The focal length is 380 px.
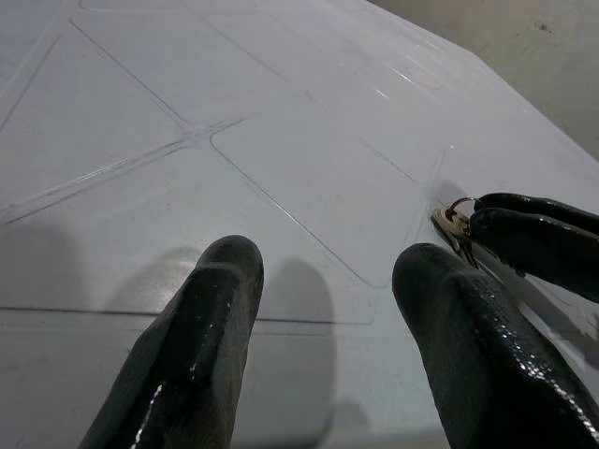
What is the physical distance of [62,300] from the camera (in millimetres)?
96

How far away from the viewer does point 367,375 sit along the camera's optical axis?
0.399ft

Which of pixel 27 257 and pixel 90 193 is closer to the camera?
pixel 27 257

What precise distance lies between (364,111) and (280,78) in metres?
0.069

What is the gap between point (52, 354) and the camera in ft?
0.290

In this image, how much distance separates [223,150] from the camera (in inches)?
6.69

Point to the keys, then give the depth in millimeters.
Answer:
(454, 218), 216 millimeters

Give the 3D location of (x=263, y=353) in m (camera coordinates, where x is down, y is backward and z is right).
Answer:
(0.038, -0.110, -0.011)

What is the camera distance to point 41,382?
3.29 inches

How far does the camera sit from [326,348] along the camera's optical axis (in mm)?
121

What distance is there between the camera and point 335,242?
160mm

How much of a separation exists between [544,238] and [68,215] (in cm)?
19.9

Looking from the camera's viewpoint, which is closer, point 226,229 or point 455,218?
point 226,229

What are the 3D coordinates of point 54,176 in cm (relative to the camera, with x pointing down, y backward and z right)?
(-1.6, -12.1, -8.0)

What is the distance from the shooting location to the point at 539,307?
0.666 feet

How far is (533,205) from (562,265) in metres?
0.035

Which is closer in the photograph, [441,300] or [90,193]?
[441,300]

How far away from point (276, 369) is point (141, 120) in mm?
118
